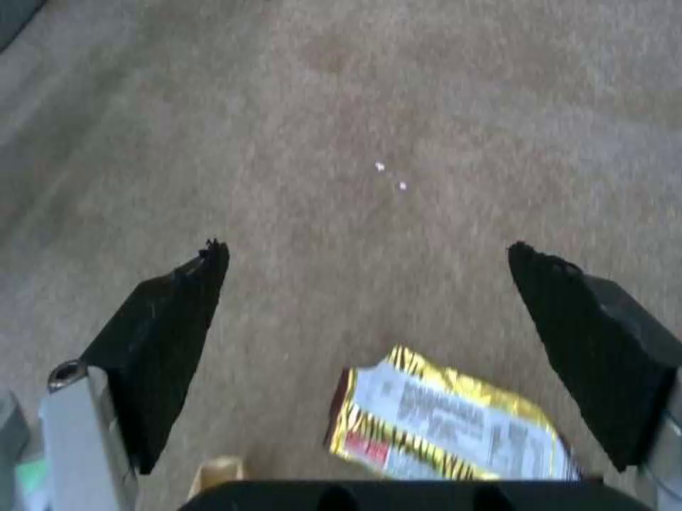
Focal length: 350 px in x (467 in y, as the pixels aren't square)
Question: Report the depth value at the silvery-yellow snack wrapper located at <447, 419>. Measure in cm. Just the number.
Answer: 24.7

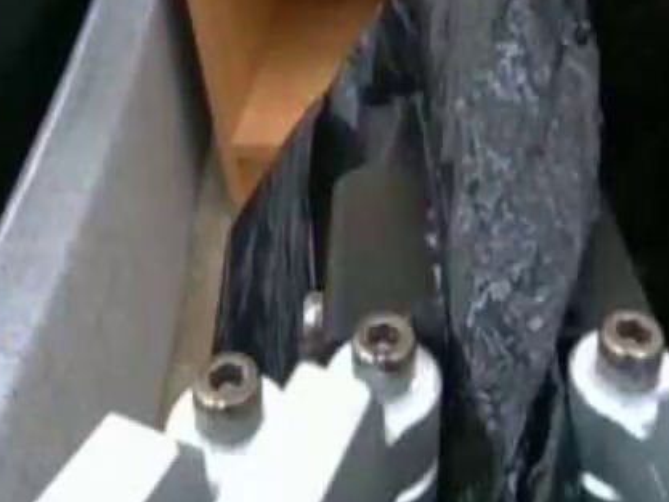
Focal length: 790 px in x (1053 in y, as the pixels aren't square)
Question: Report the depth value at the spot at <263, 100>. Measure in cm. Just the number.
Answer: 70.1

